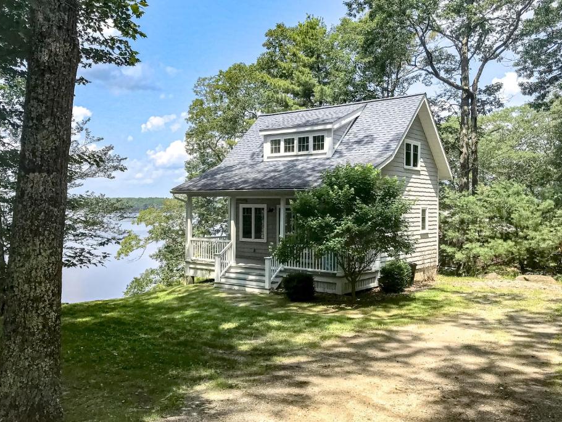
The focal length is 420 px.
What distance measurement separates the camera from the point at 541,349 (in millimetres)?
7976

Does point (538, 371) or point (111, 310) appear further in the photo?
point (111, 310)

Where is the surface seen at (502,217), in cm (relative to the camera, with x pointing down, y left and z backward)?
(29, -945, -1760)

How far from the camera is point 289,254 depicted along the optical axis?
40.0 ft

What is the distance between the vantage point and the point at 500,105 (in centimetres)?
2474

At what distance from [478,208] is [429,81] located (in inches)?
492

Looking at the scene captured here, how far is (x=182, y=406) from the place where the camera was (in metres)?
5.59

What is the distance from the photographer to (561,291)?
1384 cm

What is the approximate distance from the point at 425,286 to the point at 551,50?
43.9 feet

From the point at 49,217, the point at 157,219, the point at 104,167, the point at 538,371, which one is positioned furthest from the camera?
the point at 157,219

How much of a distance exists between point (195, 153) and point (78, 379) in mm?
24220

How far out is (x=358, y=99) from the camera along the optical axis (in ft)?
91.0

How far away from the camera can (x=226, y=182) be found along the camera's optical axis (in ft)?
53.8

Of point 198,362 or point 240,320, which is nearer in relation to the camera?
point 198,362

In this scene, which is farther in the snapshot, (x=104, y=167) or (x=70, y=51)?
(x=104, y=167)

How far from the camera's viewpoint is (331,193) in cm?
1136

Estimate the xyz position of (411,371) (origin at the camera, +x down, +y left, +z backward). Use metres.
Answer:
(2.67, -2.18, -6.90)

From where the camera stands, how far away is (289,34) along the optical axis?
30493 millimetres

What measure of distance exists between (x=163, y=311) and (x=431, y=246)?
12.0m

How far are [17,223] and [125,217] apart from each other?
8356 millimetres

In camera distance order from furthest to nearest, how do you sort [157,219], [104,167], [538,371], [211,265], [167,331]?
[157,219] → [211,265] → [104,167] → [167,331] → [538,371]

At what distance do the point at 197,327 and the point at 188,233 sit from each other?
7416 mm

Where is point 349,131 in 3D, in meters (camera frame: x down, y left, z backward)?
(-3.34, -2.87, -17.40)
